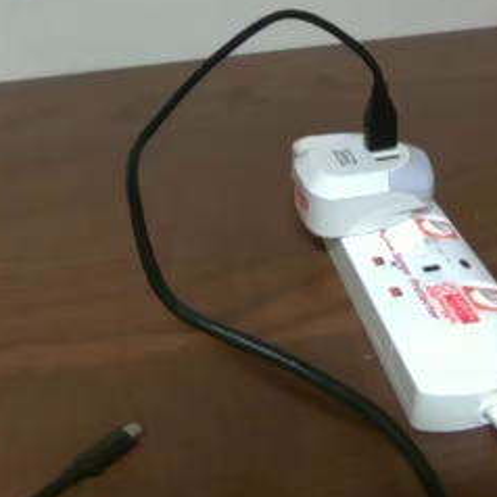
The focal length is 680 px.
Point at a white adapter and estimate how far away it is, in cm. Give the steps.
Position in the image: (362, 188)
Endpoints: (295, 185), (433, 185)
Apparent span = 433 - 295 = 138 px
Real span: about 7.0 cm
Distance = focal length * real span / apparent span = 680 * 7.0 / 138 = 34.5 cm
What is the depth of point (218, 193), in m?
0.435
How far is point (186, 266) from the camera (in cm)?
37.5
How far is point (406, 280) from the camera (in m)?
0.318
